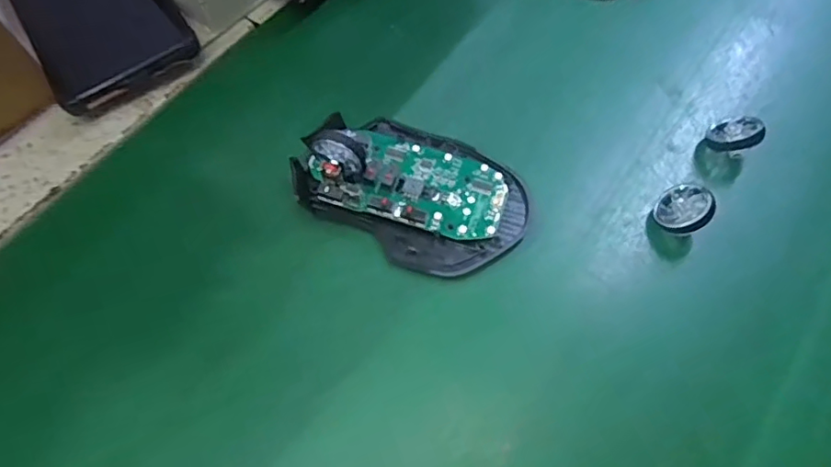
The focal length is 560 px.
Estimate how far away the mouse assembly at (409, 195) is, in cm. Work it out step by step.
Edge pixels: (308, 133), (509, 251)
Actual size ≈ 11.4 cm
Size in the image = √((509 − 308)² + (251 − 133)²) = 233 px
Distance = focal length × actual size / size in the image = 560 × 11.4 / 233 = 27.4 cm
